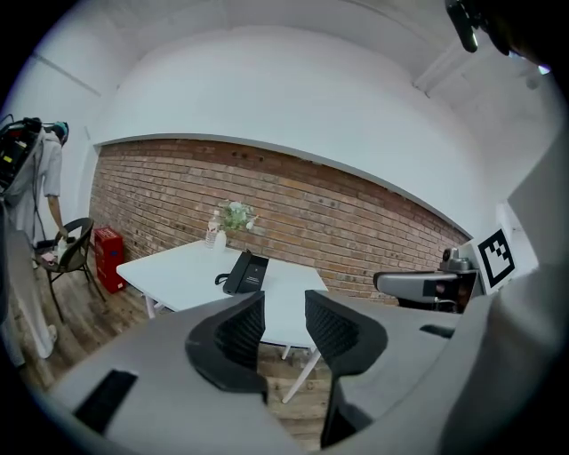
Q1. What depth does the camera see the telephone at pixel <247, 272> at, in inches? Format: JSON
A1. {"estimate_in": 18.4}

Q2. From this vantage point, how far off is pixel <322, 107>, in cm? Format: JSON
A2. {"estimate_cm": 68.8}

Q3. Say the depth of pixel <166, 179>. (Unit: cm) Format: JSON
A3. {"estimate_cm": 83.5}

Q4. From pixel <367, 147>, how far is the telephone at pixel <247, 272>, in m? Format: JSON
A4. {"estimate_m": 0.972}

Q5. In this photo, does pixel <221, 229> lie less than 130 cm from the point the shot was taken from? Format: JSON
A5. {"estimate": true}

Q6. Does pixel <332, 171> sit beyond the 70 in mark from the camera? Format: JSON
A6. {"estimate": false}

